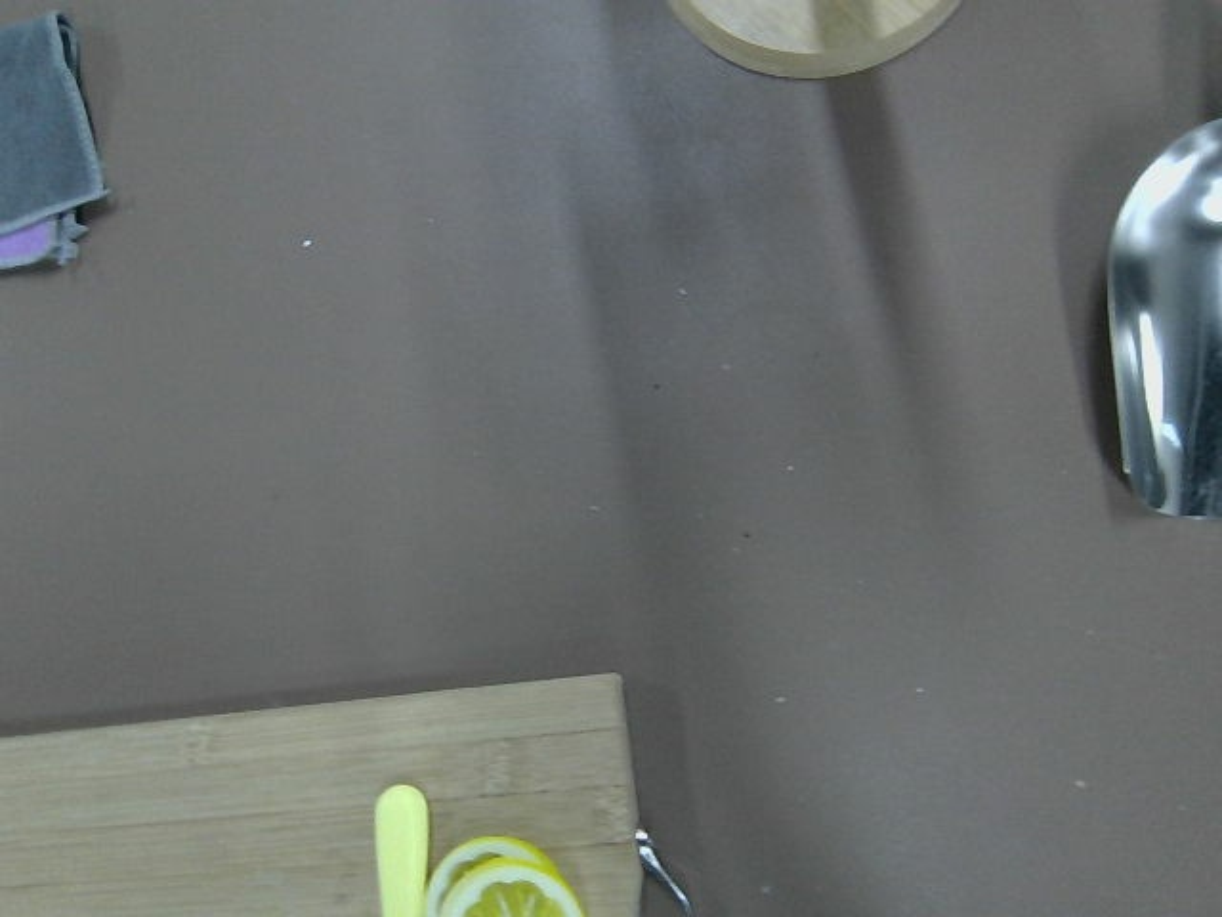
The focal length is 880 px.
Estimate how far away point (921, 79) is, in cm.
38.7
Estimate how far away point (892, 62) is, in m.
0.391
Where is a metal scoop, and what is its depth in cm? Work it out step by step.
Pixel: (1165, 266)
Opposite edges: (1165, 151), (1165, 512)
Apparent size = 512 - 151 = 361 px
Real size ≈ 13.6 cm
Depth = focal length · real size / apparent size = 880 · 13.6 / 361 = 33.2 cm
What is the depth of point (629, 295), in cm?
39.6
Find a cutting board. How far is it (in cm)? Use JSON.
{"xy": [235, 812], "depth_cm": 37.7}
